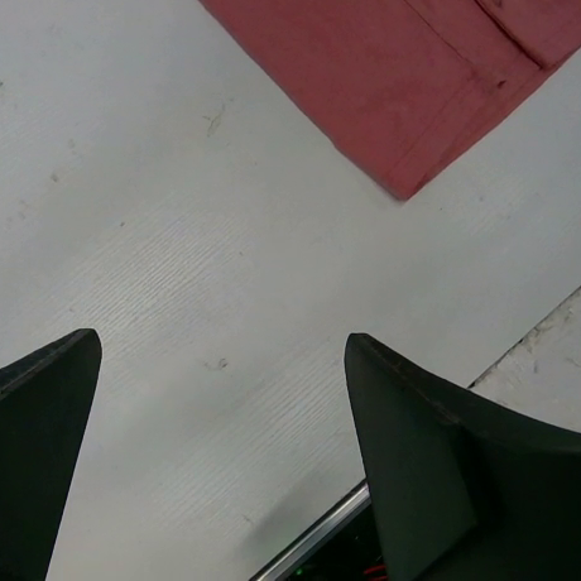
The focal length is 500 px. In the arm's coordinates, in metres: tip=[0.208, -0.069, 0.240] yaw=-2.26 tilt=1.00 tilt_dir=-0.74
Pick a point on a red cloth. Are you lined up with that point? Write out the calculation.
Red cloth: at (406, 66)
Going straight down, the gripper lands at: (211, 343)
Offset right in the image ≈ 0.156 m
Offset up in the image ≈ 0.223 m
Image right, in the arm's axes = (cos(yaw), sin(yaw)) = (cos(-2.26), sin(-2.26)) = (-0.636, -0.772)
Image up, in the arm's axes = (-sin(yaw), cos(yaw)) = (0.772, -0.636)
Move = offset right * image right + offset up * image up = 0.156 * (-0.636, -0.772) + 0.223 * (0.772, -0.636) = (0.073, -0.262) m
Goal = tip + move = (0.208, -0.069) + (0.073, -0.262) = (0.281, -0.331) m
Distance to move = sqrt(0.073^2 + (-0.262)^2) = 0.272 m
Lined up (within 0.02 m)? 0.272 >= 0.02, so no
